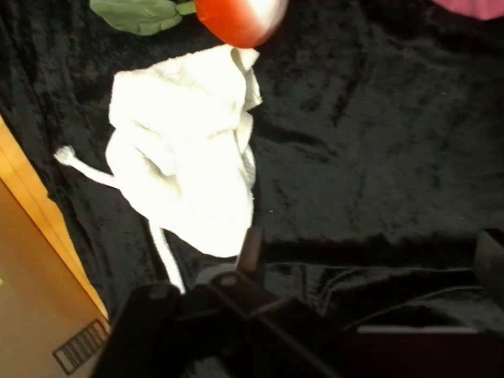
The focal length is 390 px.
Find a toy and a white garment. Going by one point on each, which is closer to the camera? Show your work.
Toy: pixel (239, 16), depth: about 31.2 cm
White garment: pixel (183, 147), depth: about 39.5 cm
Depths: 31.2 < 39.5
Closer to the camera: toy
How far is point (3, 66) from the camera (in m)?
0.491
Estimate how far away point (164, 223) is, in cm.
43.6
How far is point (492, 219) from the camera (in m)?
0.357
